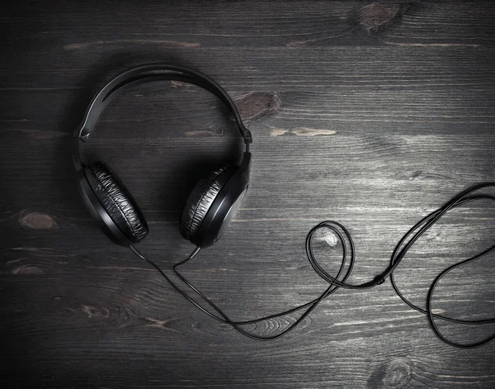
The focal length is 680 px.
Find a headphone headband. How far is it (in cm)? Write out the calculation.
Pixel: (153, 76)
Endpoints: (90, 104), (222, 87)
Size in the image = √((222 - 90)² + (104 - 87)²) = 133 px
Physical size ≈ 13.5 cm
Depth = focal length × physical size / size in the image = 680 × 13.5 / 133 = 69.0 cm
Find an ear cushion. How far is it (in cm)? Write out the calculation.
Pixel: (116, 201)
Endpoints: (92, 164), (142, 238)
Size in the image = √((142 - 92)² + (238 - 164)²) = 89 px
Physical size ≈ 8.9 cm
Depth = focal length × physical size / size in the image = 680 × 8.9 / 89 = 68.0 cm
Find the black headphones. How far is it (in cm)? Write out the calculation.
Pixel: (120, 201)
Endpoints: (91, 104), (224, 231)
Size in the image = √((224 - 91)² + (231 - 104)²) = 184 px
Physical size ≈ 18.4 cm
Depth = focal length × physical size / size in the image = 680 × 18.4 / 184 = 68.0 cm
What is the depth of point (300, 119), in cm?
75.6
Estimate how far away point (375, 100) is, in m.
0.756
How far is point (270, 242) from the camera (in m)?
0.756
